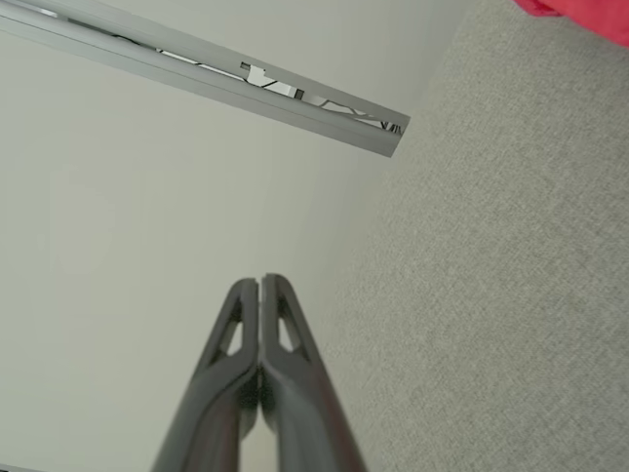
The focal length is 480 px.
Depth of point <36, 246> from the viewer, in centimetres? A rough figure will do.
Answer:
78
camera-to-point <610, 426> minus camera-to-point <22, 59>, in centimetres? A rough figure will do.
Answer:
-46
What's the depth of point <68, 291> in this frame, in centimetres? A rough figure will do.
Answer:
83
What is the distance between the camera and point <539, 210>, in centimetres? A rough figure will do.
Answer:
24
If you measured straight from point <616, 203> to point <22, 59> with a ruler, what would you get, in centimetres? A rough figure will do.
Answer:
72
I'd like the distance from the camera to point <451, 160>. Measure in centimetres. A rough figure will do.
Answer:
33
